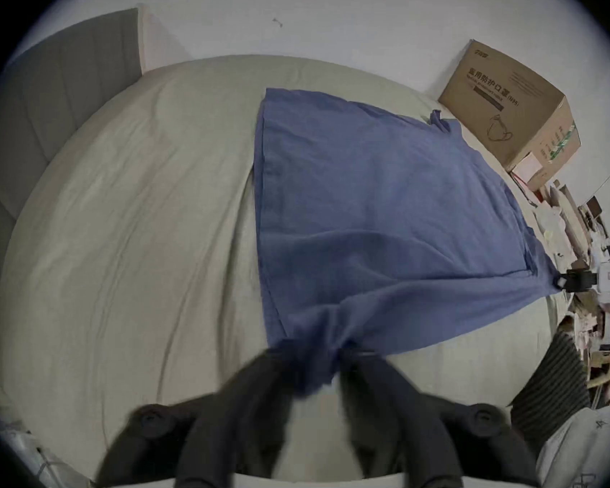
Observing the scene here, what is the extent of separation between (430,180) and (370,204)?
144 mm

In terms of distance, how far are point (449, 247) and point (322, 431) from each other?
231mm

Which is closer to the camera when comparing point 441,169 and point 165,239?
point 165,239

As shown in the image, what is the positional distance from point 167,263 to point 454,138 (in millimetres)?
671

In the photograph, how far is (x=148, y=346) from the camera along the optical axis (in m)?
0.111

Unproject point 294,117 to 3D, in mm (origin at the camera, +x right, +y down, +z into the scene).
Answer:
(-20, -203, 291)

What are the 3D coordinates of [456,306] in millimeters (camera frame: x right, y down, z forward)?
(143, 58, 152)

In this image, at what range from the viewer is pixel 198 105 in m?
0.287

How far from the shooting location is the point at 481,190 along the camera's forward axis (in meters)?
0.304

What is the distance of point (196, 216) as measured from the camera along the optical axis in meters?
0.171

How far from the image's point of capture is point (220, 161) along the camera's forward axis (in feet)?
0.696

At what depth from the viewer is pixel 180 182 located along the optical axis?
0.189 m

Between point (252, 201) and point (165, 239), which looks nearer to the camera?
point (165, 239)

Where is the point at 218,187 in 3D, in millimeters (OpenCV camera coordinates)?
(-87, -57, 192)

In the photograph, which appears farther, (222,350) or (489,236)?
(489,236)

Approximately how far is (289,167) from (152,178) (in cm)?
16.1

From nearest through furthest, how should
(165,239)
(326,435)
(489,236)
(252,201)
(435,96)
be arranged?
1. (326,435)
2. (165,239)
3. (252,201)
4. (489,236)
5. (435,96)

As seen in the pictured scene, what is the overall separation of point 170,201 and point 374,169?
0.240 metres

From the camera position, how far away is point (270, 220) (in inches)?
7.11

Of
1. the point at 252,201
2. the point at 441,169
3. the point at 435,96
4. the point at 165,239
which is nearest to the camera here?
the point at 165,239

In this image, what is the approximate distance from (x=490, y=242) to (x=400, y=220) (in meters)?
0.185

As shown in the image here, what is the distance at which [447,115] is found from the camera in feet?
2.179

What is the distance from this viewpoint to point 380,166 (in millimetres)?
252
